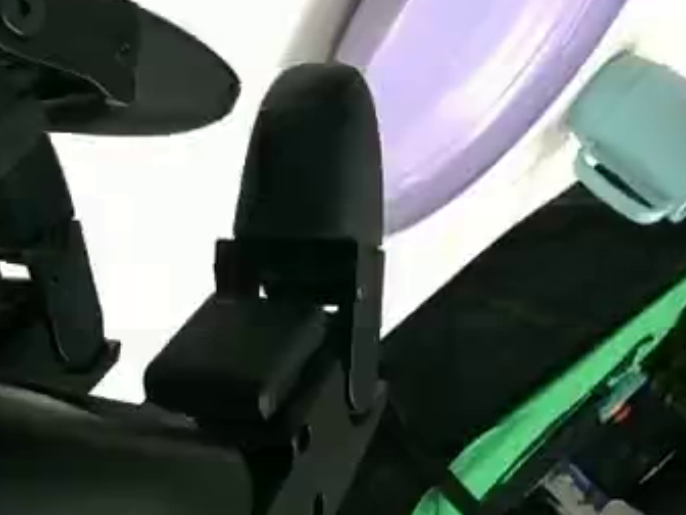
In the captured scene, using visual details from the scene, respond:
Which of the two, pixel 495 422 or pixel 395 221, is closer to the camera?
pixel 395 221

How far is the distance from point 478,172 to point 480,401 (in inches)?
22.50

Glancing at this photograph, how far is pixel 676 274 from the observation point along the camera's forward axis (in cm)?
104.4

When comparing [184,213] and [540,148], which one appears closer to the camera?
[184,213]

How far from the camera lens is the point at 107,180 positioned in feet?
0.785

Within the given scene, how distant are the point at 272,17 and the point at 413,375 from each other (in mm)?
742

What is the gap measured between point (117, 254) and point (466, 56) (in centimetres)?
18.4

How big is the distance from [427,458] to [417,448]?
0.051ft

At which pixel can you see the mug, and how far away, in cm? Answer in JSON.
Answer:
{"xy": [666, 139], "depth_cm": 50.8}

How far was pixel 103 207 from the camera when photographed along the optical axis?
0.812 ft

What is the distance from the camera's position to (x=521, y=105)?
41.0 centimetres

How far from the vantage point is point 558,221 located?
1.078m

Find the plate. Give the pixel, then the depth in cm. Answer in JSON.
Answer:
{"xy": [513, 1], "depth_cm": 35.6}

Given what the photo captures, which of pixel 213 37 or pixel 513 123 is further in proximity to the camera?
pixel 513 123

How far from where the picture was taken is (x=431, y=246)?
0.537 m

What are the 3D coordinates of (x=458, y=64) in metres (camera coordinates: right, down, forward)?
(0.050, -0.086, 0.362)

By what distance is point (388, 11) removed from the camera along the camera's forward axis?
0.244m

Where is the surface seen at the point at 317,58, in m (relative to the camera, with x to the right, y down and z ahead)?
(-0.009, -0.068, 0.273)

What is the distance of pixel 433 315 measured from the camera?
986 mm
